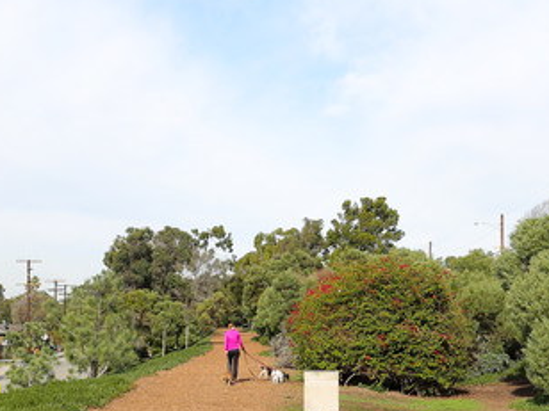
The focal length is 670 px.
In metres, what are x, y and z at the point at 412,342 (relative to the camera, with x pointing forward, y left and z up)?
(19.77, -4.08, -4.09)

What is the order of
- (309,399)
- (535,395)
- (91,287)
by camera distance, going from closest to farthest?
(309,399)
(535,395)
(91,287)

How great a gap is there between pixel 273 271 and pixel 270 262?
13.2 feet

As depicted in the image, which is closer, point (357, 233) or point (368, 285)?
point (368, 285)

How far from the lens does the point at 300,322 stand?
20.8 m

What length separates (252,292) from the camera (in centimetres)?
6536

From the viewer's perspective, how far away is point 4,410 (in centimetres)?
1269

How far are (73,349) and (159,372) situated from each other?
9.79 feet

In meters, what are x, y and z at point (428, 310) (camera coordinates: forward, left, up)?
(20.23, -4.63, -3.20)

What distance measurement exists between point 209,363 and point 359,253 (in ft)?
75.8

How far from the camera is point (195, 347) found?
49986mm

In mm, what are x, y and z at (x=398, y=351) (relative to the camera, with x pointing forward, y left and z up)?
(19895, -3691, -4389)

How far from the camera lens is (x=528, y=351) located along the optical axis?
65.2 ft

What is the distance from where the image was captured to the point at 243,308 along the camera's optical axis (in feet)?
236

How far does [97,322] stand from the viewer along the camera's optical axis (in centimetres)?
2292

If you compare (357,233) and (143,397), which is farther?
(357,233)

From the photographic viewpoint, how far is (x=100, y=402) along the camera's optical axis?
13821mm

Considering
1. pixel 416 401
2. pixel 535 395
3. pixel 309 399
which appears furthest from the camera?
pixel 535 395

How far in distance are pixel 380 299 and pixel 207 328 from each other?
59.3 metres

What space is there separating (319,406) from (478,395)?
1143cm

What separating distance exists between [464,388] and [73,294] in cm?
1442

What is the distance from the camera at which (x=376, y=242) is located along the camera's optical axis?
7022 centimetres
